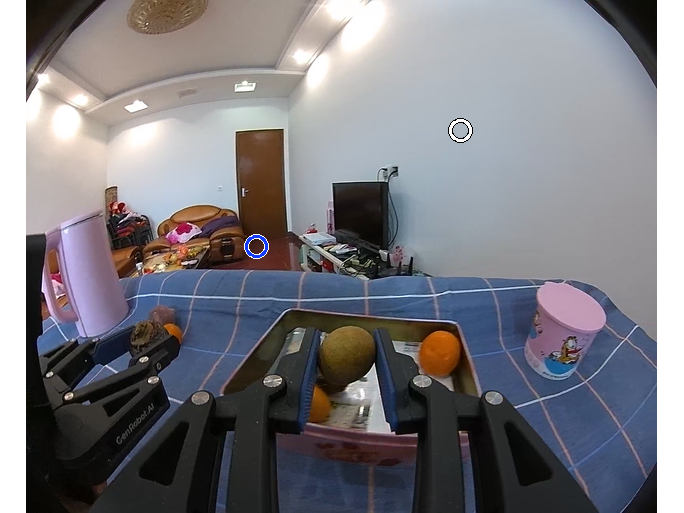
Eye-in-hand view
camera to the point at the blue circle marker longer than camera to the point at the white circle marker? yes
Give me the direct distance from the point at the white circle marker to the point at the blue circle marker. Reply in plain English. Somewhere around 3.71 meters.
